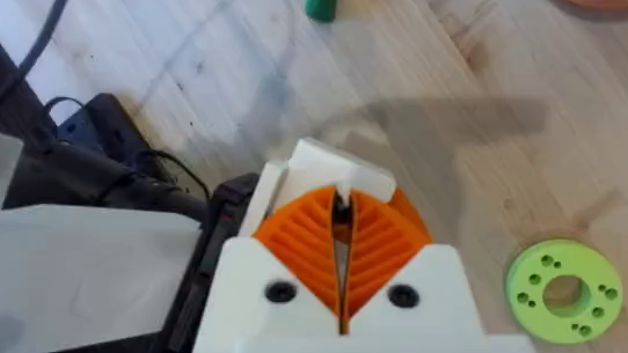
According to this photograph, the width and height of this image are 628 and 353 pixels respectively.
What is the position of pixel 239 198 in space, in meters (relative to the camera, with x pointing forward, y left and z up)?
(0.199, 0.035, -0.010)

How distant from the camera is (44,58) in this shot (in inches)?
16.80

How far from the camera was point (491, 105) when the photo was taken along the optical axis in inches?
13.95

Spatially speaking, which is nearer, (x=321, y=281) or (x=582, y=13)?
(x=321, y=281)

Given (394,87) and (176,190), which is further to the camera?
(394,87)

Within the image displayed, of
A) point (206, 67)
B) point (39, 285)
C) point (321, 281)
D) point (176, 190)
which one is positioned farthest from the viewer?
point (206, 67)

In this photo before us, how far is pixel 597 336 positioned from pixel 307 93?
32.2 cm

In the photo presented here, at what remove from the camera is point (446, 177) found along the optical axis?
1.209ft

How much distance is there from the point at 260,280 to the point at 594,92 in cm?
34.2

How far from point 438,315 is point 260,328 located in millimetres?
46

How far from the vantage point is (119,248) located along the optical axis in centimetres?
17.4

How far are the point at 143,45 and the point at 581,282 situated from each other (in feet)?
1.472

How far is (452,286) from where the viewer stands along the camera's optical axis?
0.118 metres

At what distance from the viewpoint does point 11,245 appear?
0.465 ft

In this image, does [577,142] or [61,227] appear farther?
[577,142]

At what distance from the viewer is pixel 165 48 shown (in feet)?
1.317

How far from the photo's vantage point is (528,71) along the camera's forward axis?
0.346 meters

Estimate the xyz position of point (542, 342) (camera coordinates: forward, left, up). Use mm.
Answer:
(372, -205, -148)

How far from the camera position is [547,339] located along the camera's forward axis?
354 mm

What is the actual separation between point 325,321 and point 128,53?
38.3 cm

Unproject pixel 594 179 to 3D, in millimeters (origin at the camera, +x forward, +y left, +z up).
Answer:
(347, -236, -3)

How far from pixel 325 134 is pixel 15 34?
324mm

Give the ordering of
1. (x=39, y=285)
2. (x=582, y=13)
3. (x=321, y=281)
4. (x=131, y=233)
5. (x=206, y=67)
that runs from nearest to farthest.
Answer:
(x=321, y=281) → (x=39, y=285) → (x=131, y=233) → (x=582, y=13) → (x=206, y=67)
